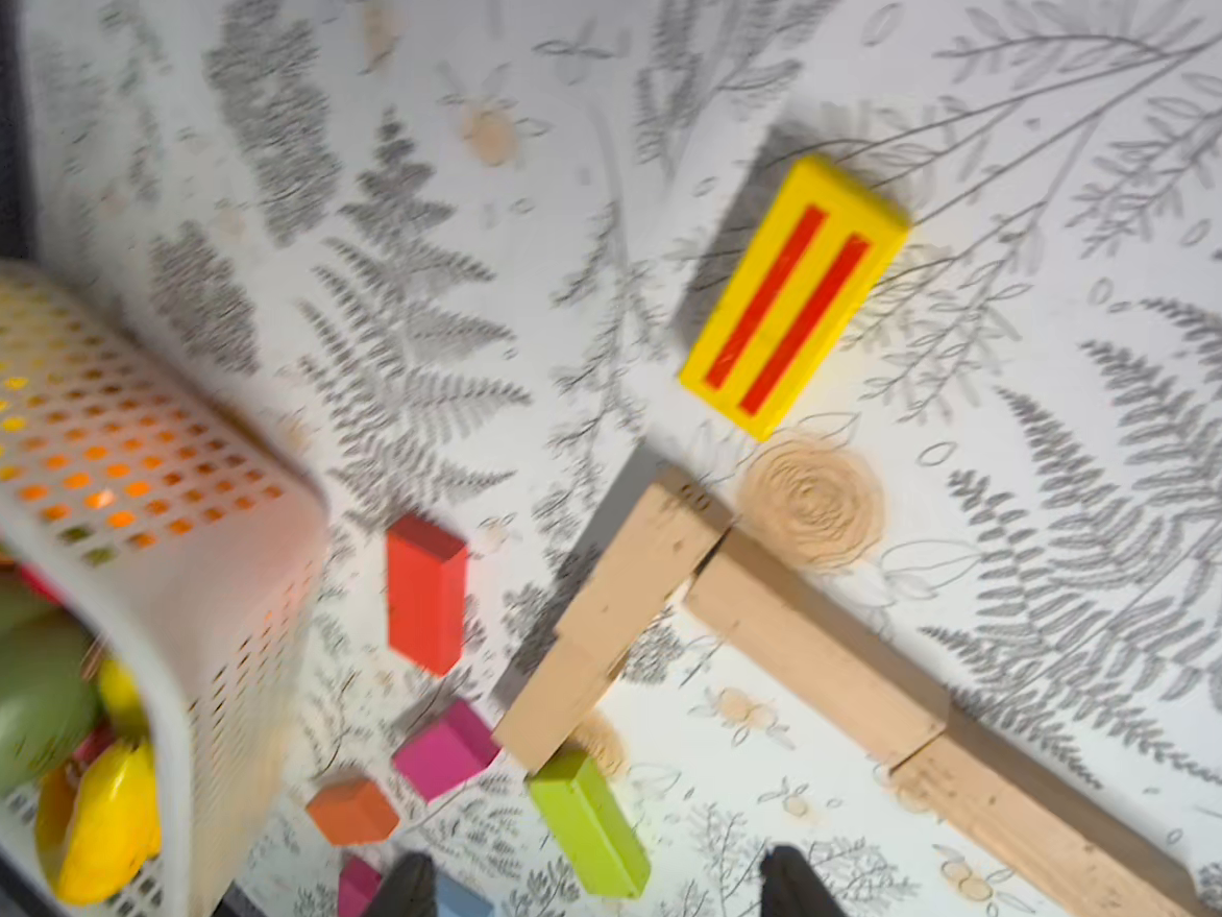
how wide would u say the yellow striped block is -> I'd say 1.1 inches.
Estimate the camera's range to the yellow striped block. -> About 6.4 inches.
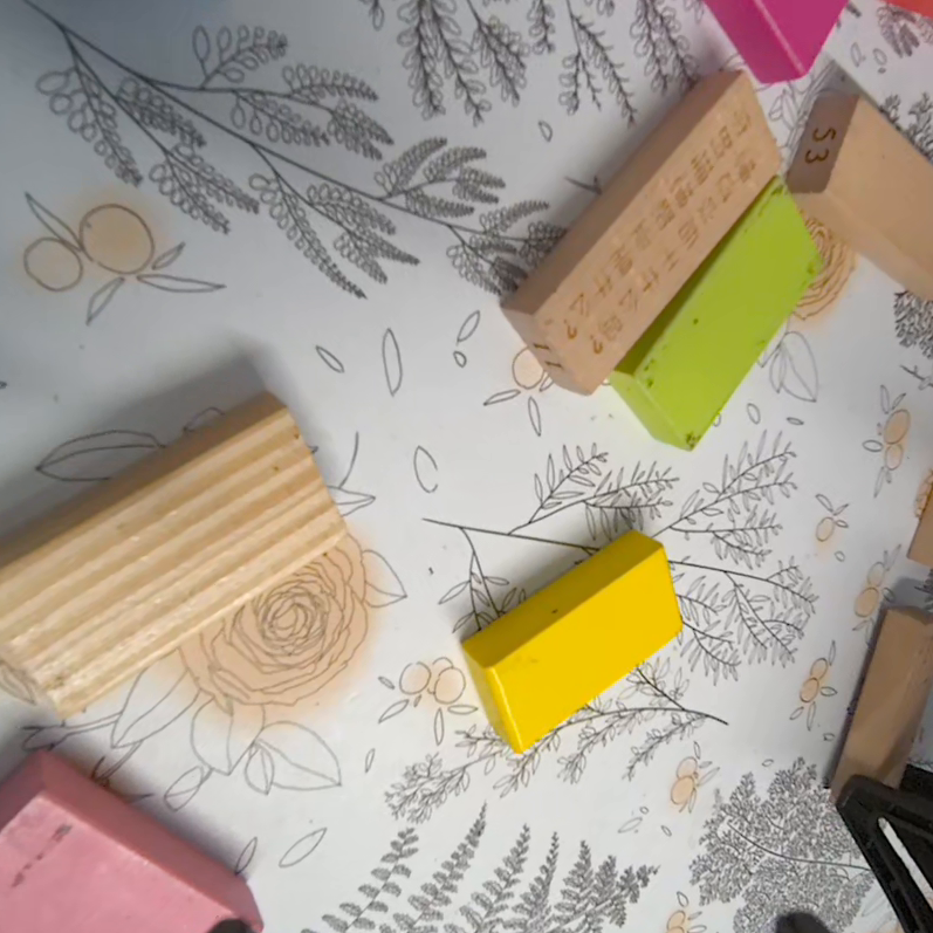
how wide would u say the yellow block at column 571, row 639 is -> I'd say 1.2 inches.
Estimate the camera's range to the yellow block at column 571, row 639. -> About 7.8 inches.
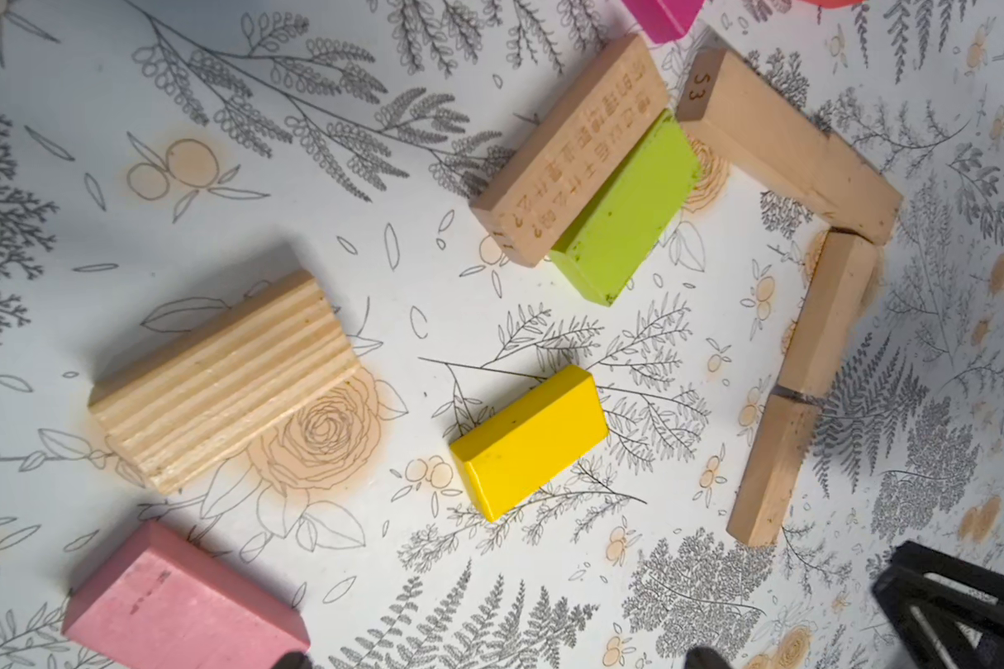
Estimate the camera's range to the pink block at column 183, row 614. -> About 6.0 inches.
